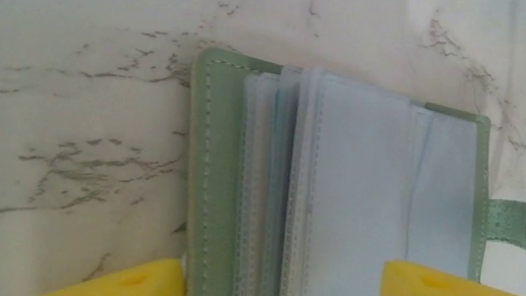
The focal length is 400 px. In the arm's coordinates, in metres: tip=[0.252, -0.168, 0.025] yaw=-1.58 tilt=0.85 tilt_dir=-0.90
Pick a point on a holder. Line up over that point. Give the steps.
Holder: at (332, 220)
Spot straight below the gripper: (252, 268)
Offset right in the picture ≈ 0.019 m
Offset up in the picture ≈ 0.012 m
Picture right, in the arm's axes = (cos(yaw), sin(yaw)) = (cos(-1.58), sin(-1.58)) = (-0.009, -1.000)
Picture up, in the arm's axes = (-sin(yaw), cos(yaw)) = (1.000, -0.009)
Move = offset right × picture right + offset up × picture up = 0.019 × (-0.009, -1.000) + 0.012 × (1.000, -0.009) = (0.012, -0.019) m
Target = tip + move = (0.252, -0.168) + (0.012, -0.019) = (0.264, -0.187) m
Distance to move = √(0.012² + (-0.019)²) = 0.022 m
Lined up to begin with (within 0.02 m)? 0.022 ≥ 0.02, so no
